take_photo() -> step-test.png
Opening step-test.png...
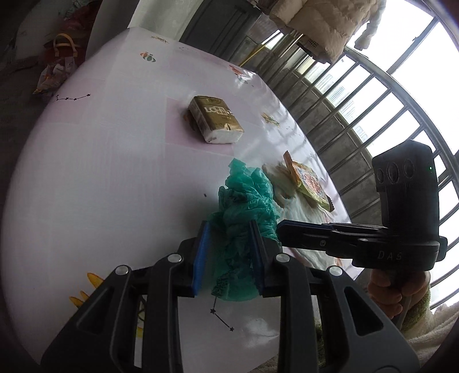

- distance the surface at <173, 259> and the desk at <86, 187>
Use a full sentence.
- The actual distance between the surface at <173, 259> and the desk at <86, 187> is close to 102 mm.
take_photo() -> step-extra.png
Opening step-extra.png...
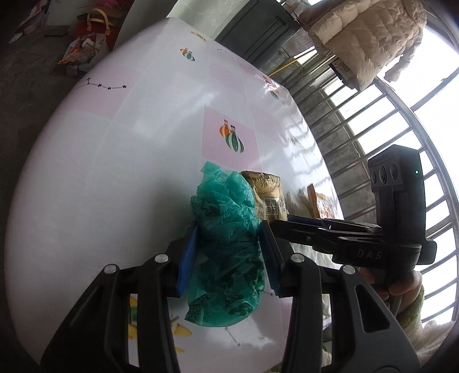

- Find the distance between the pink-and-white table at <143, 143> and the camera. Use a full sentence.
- From the lens, the pink-and-white table at <143, 143> is about 148 mm away.
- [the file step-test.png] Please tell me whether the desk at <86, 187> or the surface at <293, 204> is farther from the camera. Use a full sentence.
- Of the desk at <86, 187> and the surface at <293, 204>, the one with the larger depth is the surface at <293, 204>.
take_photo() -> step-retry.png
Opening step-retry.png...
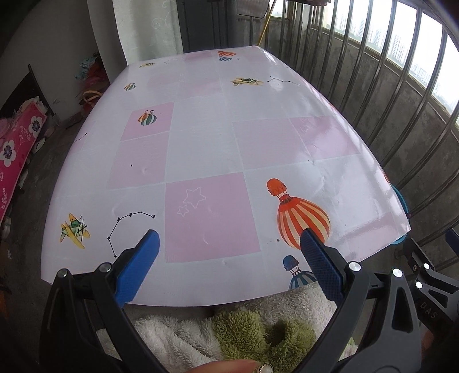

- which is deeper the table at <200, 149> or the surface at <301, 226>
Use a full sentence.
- As for the table at <200, 149> and the surface at <301, 226>, the farther away is the table at <200, 149>.
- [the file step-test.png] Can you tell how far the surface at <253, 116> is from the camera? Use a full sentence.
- The surface at <253, 116> has a depth from the camera of 356 mm.
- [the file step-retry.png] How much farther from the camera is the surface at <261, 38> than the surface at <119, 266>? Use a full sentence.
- The surface at <261, 38> is more remote from the camera than the surface at <119, 266> by 952 mm.
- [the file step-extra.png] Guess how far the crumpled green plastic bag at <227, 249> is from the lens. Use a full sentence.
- The crumpled green plastic bag at <227, 249> sits 101 mm from the camera.
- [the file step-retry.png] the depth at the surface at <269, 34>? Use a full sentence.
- Along the camera's viewing axis, the surface at <269, 34> is 1201 mm out.
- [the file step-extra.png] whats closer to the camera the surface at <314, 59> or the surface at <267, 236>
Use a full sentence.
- Of the two, the surface at <314, 59> and the surface at <267, 236>, the one nearest the camera is the surface at <267, 236>.
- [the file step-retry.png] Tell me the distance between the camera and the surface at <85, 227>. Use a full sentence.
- As far as I can tell, the surface at <85, 227> is 170 mm from the camera.
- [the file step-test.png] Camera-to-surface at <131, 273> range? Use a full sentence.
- As far as I can tell, the surface at <131, 273> is 64 mm from the camera.
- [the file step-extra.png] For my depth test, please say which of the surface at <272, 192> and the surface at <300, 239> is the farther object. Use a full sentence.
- For the surface at <272, 192> versus the surface at <300, 239>, the deeper object is the surface at <272, 192>.
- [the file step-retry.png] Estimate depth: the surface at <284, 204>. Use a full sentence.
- From where the picture was taken, the surface at <284, 204> is about 190 mm away.
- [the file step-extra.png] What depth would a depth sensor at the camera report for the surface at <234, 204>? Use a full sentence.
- The estimated depth of the surface at <234, 204> from the camera is 116 mm.
